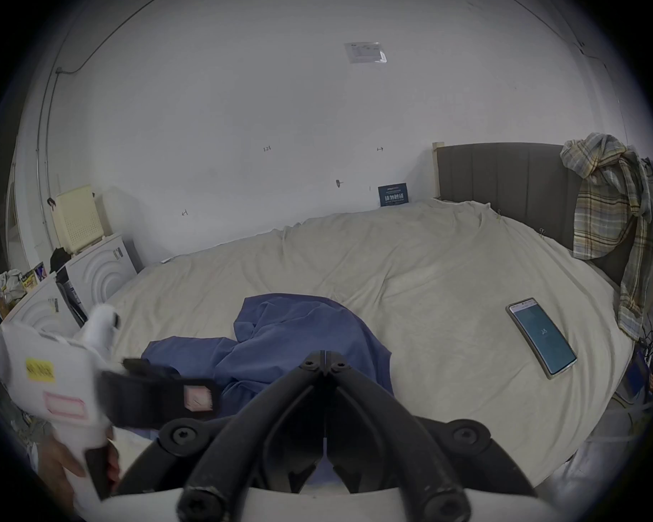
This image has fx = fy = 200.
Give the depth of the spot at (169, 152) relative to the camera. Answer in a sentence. I'd say 91.6 cm.
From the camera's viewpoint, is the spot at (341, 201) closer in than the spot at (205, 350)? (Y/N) N
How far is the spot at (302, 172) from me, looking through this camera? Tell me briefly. 104.5 cm or so.
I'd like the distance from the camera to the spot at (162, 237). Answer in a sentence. The camera is 114.1 cm from the spot at (162, 237).
